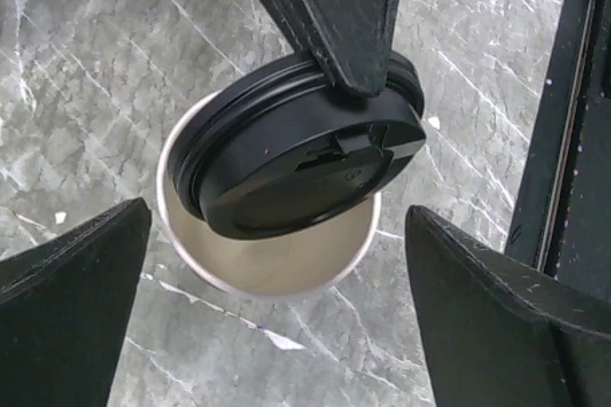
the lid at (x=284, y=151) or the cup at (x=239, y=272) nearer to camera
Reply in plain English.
The lid is the nearer one.
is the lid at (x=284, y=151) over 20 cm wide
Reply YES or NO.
NO
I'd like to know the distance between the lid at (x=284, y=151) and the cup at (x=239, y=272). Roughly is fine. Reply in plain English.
The distance is about 7 cm.
